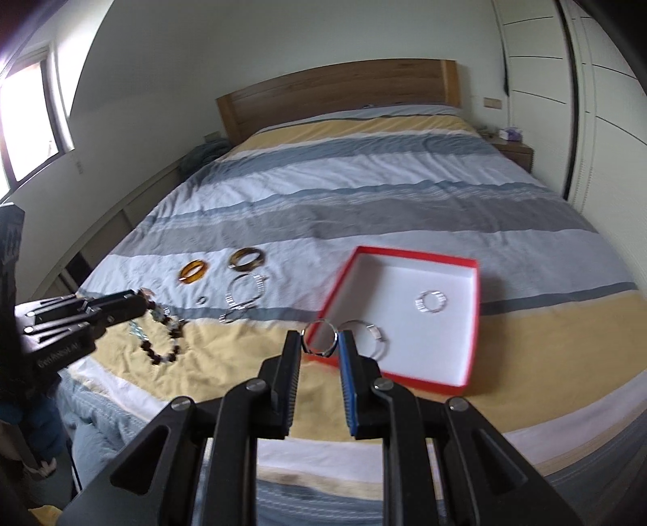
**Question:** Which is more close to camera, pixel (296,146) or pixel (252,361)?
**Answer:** pixel (252,361)

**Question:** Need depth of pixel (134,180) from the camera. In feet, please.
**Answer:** approximately 4.4ft

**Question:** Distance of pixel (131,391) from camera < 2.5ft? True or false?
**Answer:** true

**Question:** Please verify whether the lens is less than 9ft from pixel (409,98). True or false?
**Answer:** true

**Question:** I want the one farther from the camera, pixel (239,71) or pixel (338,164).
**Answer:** pixel (239,71)

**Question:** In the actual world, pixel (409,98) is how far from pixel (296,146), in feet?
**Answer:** approximately 3.1ft

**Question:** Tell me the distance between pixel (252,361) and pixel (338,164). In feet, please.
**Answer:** approximately 2.5ft

